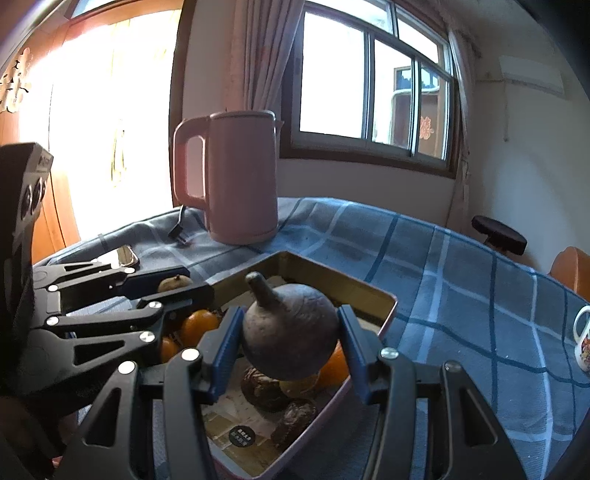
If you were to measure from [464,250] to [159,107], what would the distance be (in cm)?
123.9

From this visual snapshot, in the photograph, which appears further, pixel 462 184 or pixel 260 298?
pixel 462 184

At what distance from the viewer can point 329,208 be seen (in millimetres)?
425

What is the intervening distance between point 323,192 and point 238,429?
4.142 ft

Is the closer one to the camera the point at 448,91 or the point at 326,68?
the point at 326,68

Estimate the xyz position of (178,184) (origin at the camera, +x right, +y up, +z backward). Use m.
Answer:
(-0.191, 0.120, -0.347)

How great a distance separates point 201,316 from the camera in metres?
0.176

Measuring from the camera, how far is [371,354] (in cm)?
7.4

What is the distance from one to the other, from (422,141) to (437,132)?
0.317m

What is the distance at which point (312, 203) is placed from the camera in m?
0.454

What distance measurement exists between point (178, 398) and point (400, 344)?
8.37 inches

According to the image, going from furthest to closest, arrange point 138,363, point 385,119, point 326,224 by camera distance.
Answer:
point 385,119, point 326,224, point 138,363

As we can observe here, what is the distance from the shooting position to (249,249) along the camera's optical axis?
1.193 ft

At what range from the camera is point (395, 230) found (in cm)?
35.8

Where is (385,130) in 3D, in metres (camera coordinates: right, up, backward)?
(0.714, 0.894, -1.360)

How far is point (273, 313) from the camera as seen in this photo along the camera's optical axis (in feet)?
0.308

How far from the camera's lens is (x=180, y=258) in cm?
32.2

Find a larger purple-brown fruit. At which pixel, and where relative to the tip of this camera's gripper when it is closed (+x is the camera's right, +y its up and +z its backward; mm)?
(291, 338), offset (0, 2, 42)
